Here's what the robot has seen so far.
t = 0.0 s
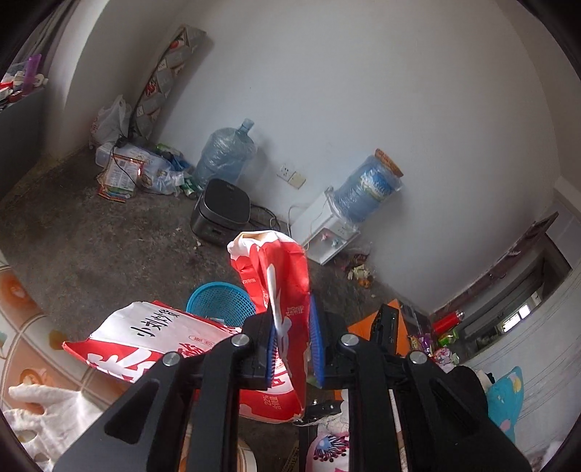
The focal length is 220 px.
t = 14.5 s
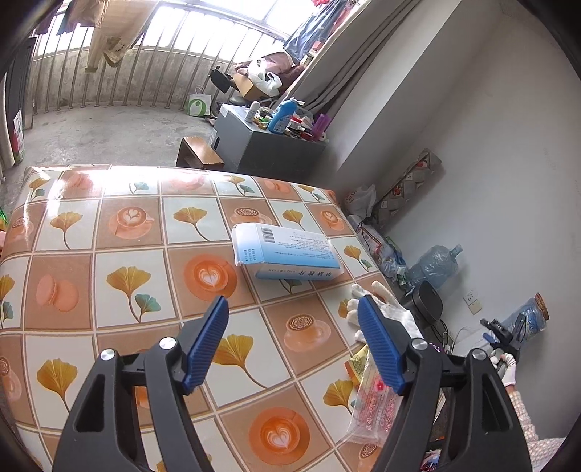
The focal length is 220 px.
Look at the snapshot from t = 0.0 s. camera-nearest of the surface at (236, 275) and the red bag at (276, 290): The red bag at (276, 290)
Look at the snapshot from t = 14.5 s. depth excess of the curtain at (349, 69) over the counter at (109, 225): 83.2 centimeters
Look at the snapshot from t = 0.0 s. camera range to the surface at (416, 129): 110.8 centimeters
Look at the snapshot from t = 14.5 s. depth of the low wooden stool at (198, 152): 94.2 centimeters
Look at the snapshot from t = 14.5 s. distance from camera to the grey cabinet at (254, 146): 92.5 centimeters
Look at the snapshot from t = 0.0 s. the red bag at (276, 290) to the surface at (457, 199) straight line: 192.3 centimeters
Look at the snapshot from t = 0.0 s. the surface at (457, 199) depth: 140.9 centimeters
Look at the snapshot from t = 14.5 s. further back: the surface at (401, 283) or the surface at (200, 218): The surface at (401, 283)
